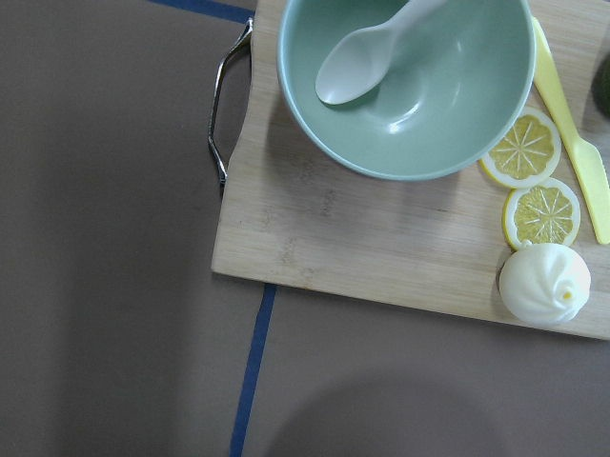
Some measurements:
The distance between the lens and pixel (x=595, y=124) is 320 mm.
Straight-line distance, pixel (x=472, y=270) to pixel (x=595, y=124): 140 mm.
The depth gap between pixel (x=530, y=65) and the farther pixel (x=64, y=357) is 78 mm.
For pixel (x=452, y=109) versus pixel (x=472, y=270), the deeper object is pixel (x=472, y=270).
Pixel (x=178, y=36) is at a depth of 301 mm.
